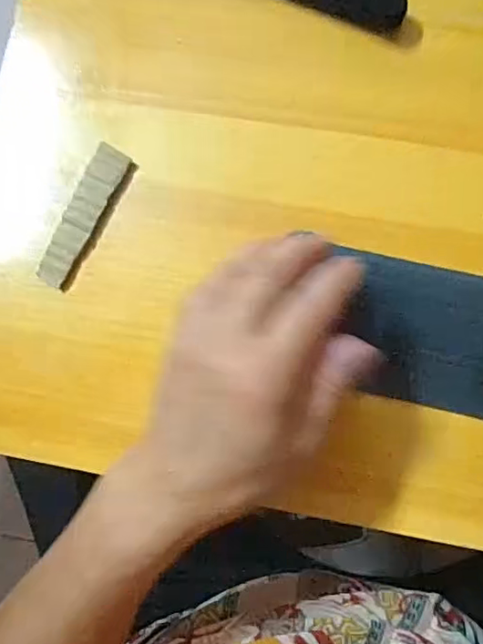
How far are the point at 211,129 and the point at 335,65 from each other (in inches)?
3.22

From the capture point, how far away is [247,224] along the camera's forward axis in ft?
1.08

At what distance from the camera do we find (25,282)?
327 millimetres

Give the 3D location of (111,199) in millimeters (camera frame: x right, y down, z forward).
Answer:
(-76, -71, 333)

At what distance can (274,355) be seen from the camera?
223 millimetres

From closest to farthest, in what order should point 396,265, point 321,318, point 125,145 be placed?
point 321,318 < point 396,265 < point 125,145

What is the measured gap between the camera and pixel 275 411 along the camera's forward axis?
8.56 inches

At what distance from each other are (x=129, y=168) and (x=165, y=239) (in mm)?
47

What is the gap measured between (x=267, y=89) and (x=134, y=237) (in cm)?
11.9

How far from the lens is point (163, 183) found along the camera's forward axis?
335 millimetres

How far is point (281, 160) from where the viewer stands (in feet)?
1.09

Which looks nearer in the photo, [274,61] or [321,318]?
[321,318]

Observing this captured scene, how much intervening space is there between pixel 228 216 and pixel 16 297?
0.13m

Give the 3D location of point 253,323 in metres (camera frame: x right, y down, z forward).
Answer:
(0.005, 0.001, 0.229)

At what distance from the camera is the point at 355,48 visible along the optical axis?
33.5cm

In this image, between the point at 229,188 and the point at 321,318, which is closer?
the point at 321,318

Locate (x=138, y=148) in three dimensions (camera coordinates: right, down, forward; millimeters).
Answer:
(-60, -102, 337)

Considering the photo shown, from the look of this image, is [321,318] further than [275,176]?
No

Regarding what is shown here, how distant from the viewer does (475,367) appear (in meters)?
0.29

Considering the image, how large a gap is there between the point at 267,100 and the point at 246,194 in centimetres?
5.8

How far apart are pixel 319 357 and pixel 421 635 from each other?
19.2 centimetres

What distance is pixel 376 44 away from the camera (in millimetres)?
333

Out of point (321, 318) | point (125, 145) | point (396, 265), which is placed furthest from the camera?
point (125, 145)
